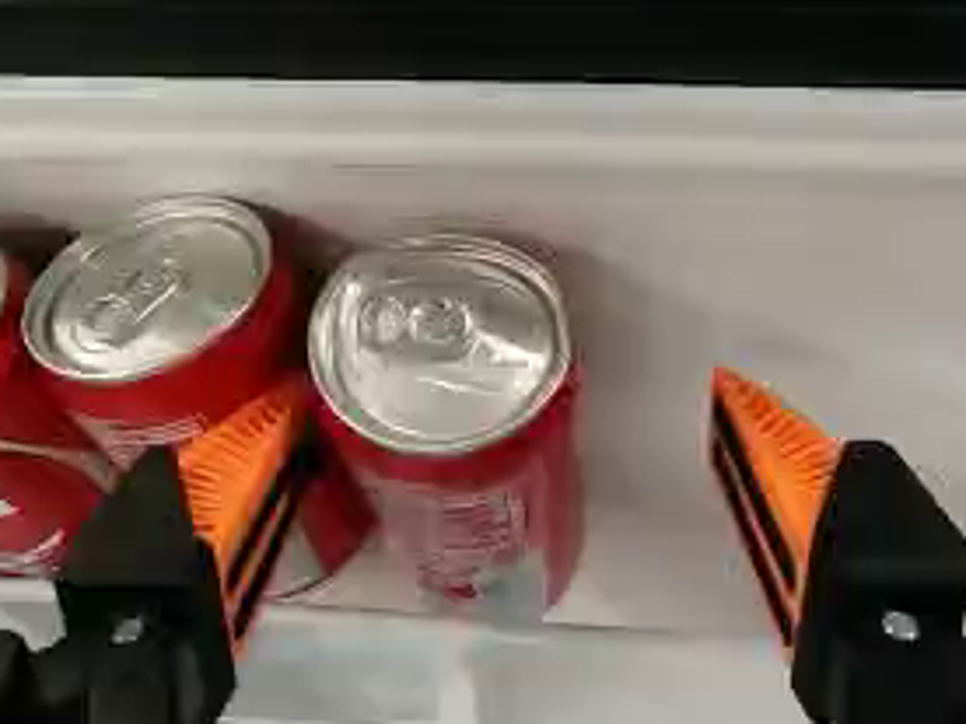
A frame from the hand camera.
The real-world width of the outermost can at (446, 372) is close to 1.9 in.
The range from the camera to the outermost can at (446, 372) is 6.4 in.
